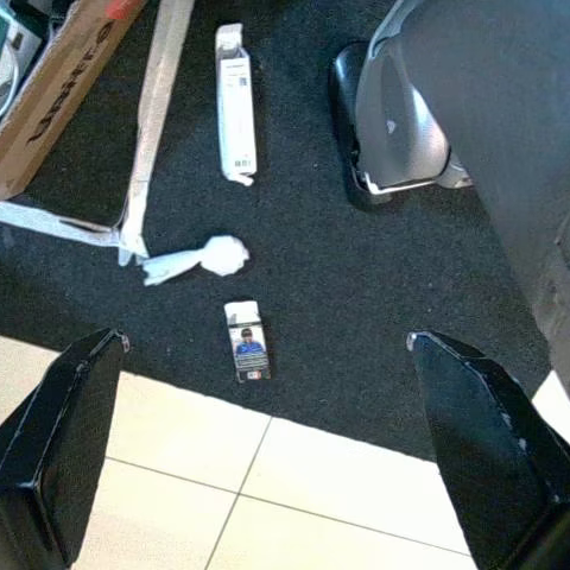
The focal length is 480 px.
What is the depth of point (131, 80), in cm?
55.7
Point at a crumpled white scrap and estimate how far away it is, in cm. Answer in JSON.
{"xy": [198, 257], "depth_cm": 62.1}
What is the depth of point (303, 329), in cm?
68.1
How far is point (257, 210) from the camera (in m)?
0.614
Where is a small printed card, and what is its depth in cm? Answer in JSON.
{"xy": [247, 340], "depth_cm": 67.0}
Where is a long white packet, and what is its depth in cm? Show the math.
Pixel: (233, 100)
Opposite edges: (229, 24), (239, 183)
Size in the image = sqrt((239 - 229)^2 + (183 - 24)^2) = 159 px
Real size: about 17.5 cm
Distance from the camera = focal length * real size / size in the image = 480 * 17.5 / 159 = 52.8 cm
